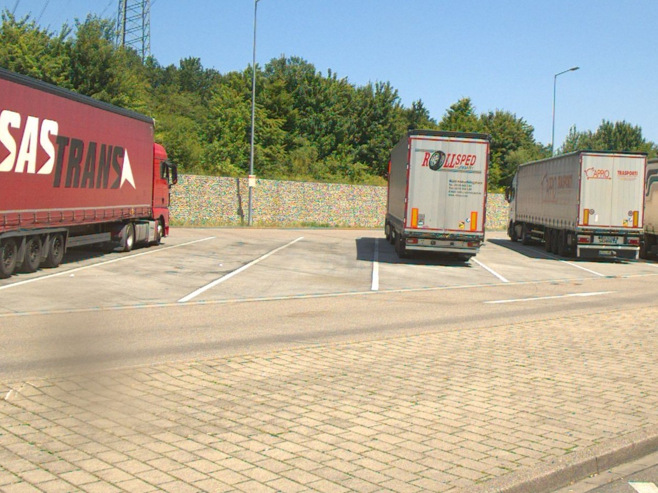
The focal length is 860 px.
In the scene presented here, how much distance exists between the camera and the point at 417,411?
6.34 metres

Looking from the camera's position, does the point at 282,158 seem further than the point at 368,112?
No

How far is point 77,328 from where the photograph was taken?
1184 centimetres

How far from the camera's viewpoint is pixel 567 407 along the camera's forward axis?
664cm

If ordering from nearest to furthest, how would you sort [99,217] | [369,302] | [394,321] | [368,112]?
[394,321] < [369,302] < [99,217] < [368,112]

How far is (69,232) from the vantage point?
21.4 meters

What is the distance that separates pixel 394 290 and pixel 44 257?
26.3ft

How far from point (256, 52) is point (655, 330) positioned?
39.6 meters

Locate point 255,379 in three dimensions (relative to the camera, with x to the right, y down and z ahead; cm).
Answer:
(-63, 109, 748)

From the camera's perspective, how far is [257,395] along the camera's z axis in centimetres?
675

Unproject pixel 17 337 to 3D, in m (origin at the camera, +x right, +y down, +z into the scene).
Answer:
(-3.83, 1.06, 10.92)

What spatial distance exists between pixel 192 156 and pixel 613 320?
39.3 metres

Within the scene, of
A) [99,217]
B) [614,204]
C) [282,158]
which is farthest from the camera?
[282,158]

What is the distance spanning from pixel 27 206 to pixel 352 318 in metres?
9.00

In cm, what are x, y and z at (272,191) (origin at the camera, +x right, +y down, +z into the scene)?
(-328, -305, 5038)

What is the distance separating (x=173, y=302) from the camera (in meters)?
15.7

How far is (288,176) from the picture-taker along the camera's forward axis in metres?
53.5

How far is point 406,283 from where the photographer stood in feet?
68.3

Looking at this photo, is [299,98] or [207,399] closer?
[207,399]

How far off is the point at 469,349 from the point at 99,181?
16.1m

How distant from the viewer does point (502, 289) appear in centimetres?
1931

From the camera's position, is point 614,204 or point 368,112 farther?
point 368,112

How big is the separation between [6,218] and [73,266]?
12.2ft
